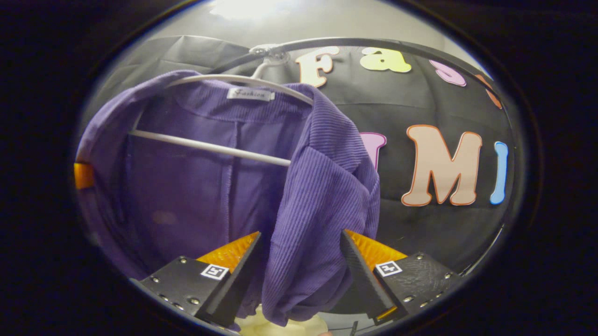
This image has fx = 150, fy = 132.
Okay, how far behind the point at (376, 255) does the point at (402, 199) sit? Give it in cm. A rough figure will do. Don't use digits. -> Thirty-one centimetres.
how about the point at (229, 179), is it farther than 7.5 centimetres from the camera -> Yep.
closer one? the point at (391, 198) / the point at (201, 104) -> The point at (201, 104).
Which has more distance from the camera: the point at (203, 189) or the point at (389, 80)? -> The point at (389, 80).
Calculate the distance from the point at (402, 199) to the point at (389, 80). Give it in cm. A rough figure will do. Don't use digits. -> Fifty-two centimetres.
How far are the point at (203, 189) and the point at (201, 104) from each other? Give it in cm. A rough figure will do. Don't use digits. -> Ten centimetres.
